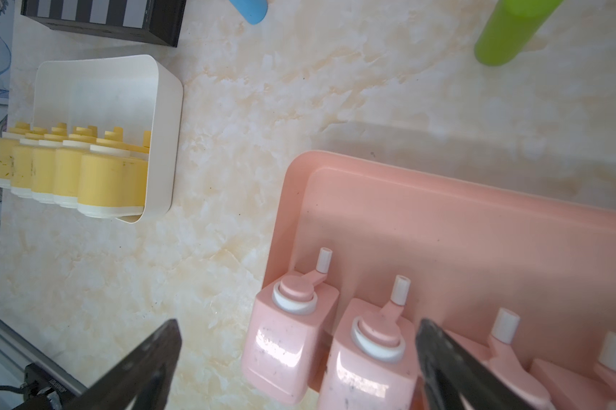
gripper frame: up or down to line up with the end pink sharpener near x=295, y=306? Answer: The gripper should go down.
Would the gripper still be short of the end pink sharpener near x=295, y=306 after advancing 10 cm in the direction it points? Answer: No.
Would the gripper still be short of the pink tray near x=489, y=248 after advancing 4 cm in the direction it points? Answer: Yes.
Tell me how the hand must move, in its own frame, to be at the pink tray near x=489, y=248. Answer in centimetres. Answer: You'd move 14.9 cm right, 2.9 cm down and 9.2 cm forward.
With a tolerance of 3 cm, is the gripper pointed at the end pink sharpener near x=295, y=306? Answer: No.
